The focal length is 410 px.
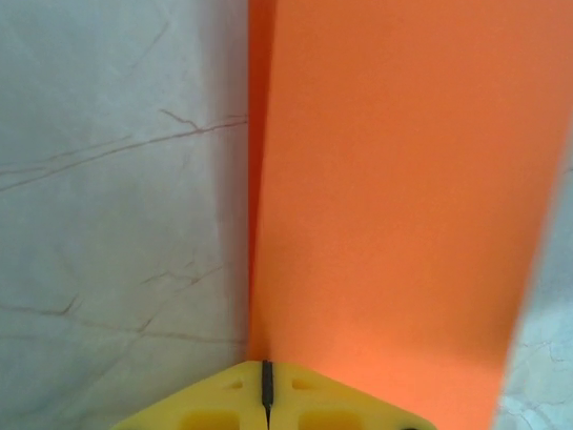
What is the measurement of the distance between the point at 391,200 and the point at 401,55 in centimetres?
3.4

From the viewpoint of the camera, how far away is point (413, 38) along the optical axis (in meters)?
0.097

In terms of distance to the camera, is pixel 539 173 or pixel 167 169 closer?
pixel 167 169

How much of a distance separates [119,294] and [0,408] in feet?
0.088

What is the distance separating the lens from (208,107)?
0.074m

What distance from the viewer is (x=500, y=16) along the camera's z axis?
0.370 ft

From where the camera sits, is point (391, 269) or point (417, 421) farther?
point (391, 269)

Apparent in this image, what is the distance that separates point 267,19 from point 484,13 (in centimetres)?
6.5

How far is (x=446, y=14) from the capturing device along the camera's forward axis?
10.0cm

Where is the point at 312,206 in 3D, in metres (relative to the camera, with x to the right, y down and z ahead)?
(0.006, -0.002, 0.091)

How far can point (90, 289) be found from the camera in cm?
7.0

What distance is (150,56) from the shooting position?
6.7 cm

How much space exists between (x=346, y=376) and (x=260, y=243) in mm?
54

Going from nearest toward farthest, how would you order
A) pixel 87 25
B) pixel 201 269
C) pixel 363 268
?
pixel 87 25 < pixel 201 269 < pixel 363 268

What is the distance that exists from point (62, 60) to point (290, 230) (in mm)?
52

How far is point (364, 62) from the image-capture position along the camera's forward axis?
0.294 ft

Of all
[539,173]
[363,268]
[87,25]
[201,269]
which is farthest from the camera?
[539,173]

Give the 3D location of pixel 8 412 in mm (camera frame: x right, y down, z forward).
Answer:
(-48, 34, 67)

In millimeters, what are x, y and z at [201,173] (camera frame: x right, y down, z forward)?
(-16, -8, 77)

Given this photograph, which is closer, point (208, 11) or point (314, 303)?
point (208, 11)

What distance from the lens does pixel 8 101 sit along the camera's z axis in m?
0.057

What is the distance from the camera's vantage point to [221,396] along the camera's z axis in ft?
0.235

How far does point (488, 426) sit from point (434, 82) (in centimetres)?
15.4
